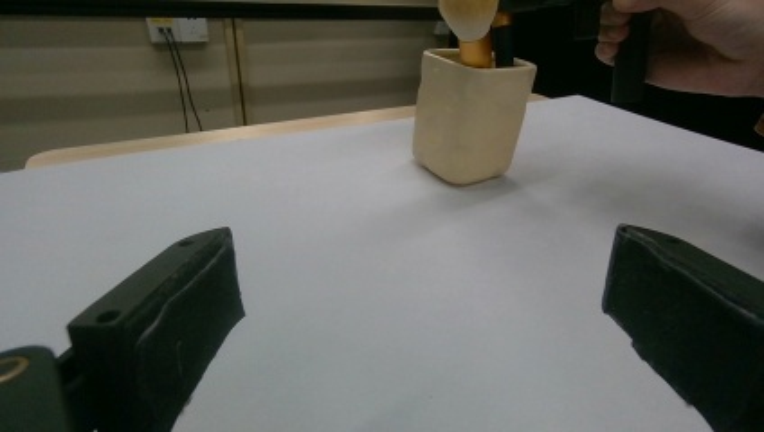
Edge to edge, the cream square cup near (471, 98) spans 9 cm.
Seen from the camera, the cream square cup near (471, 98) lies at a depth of 32 cm.
